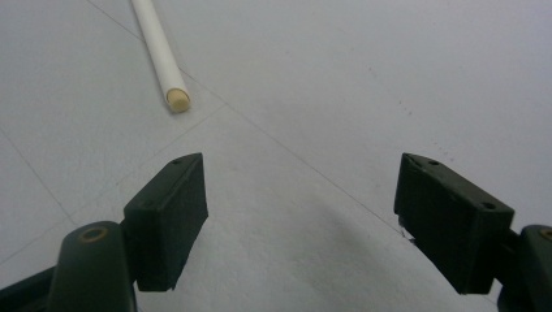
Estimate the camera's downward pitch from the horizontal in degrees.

around 57°

